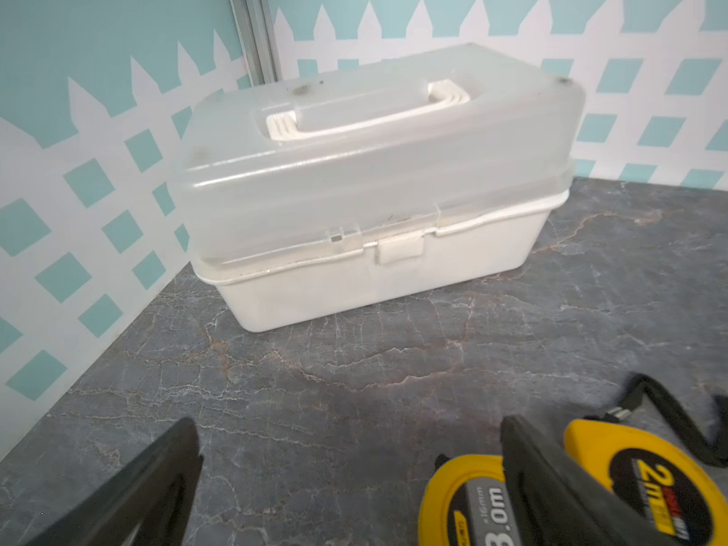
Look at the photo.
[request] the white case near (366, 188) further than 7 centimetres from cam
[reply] Yes
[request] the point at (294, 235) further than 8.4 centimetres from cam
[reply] Yes
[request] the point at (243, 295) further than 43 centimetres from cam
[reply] No
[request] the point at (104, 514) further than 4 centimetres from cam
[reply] Yes
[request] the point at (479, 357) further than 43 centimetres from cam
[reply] No
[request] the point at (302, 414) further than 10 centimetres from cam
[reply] Yes
